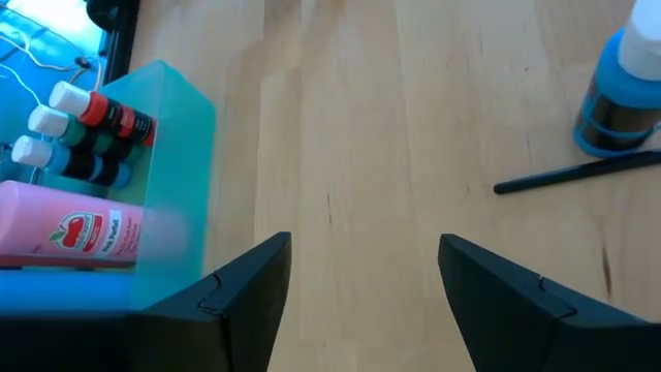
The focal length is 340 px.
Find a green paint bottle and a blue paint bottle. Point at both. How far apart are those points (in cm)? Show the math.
Green paint bottle: pixel (52, 123), depth ≈ 32.1 cm
Blue paint bottle: pixel (76, 164), depth ≈ 34.8 cm
Offset in the image plane ≈ 3.8 cm
Depth offset = 34.8 - 32.1 = 2.7 cm
Straight-line distance = √(offset in the image plane² + depth offset²) = √(3.8² + 2.7²) = 4.7 cm
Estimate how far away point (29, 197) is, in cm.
22.0
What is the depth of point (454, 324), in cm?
20.0
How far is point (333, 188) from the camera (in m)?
0.263
